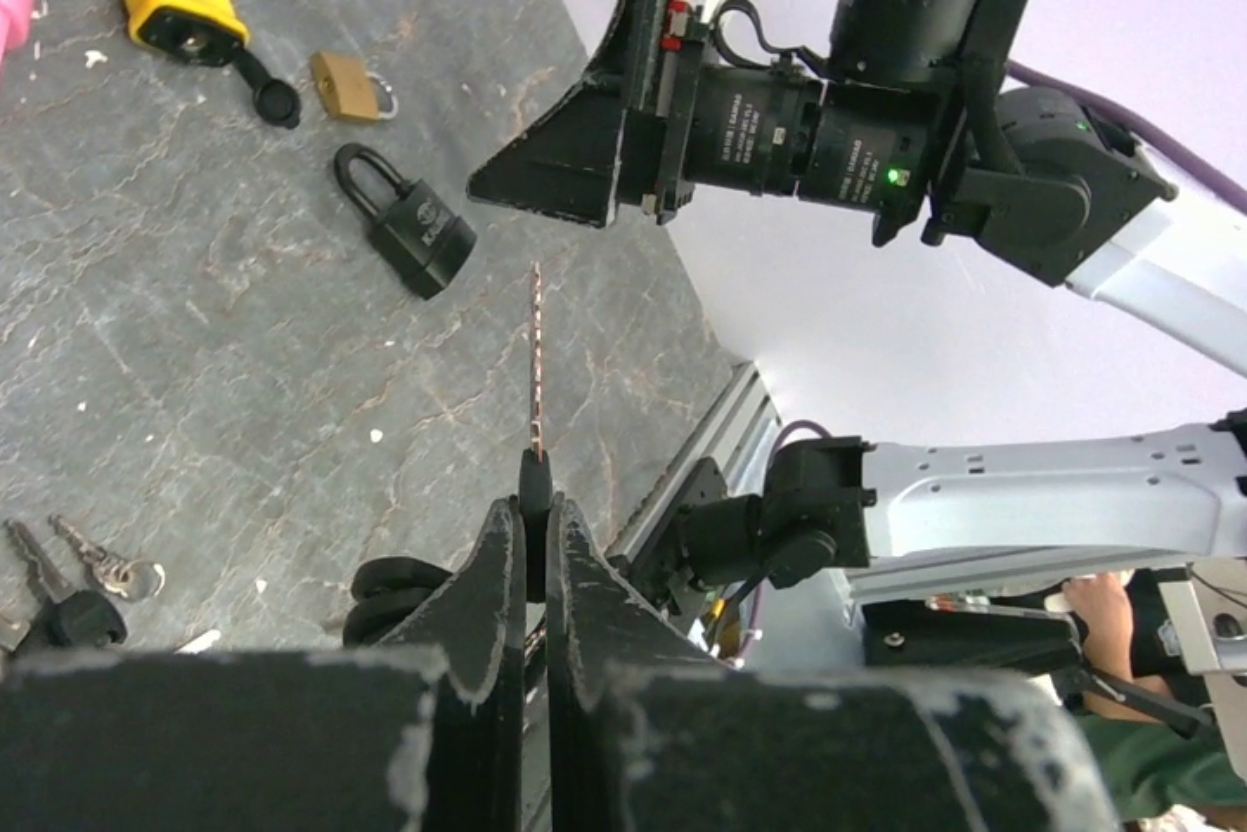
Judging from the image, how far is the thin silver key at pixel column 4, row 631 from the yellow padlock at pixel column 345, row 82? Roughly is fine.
317 millimeters.
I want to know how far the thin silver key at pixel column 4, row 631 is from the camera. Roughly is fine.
235 millimeters.
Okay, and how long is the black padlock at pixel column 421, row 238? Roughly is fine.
88 millimeters.
